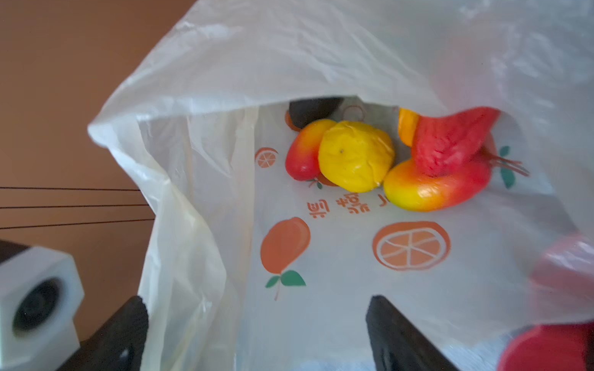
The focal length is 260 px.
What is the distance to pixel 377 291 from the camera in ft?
0.69

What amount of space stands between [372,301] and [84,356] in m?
0.09

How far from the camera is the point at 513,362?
0.666 ft

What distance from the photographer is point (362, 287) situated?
0.21 metres

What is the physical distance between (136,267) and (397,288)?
637 millimetres

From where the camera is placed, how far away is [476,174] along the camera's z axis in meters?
0.22

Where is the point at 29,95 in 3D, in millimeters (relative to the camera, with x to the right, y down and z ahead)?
(-433, -136, 349)

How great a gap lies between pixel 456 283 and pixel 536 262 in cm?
4.8

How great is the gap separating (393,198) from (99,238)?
0.59m

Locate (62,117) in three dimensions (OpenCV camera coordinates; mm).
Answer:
(-413, -112, 392)

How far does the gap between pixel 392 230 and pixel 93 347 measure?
22.7 cm

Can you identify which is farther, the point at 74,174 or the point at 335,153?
the point at 74,174

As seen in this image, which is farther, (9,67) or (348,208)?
(9,67)

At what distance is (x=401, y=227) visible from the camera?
0.807 feet

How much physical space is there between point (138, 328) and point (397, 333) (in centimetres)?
8.3

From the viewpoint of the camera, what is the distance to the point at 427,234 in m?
0.23

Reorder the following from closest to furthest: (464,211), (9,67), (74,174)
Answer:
(464,211) → (9,67) → (74,174)

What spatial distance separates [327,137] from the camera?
0.893 feet

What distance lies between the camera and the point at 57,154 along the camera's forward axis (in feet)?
1.34

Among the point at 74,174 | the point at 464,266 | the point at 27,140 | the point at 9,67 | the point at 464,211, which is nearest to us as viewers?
the point at 464,266

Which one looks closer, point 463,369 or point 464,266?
point 464,266

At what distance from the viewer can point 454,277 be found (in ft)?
0.68

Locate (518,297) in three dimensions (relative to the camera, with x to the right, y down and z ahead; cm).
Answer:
(13.7, 6.5, 19.2)
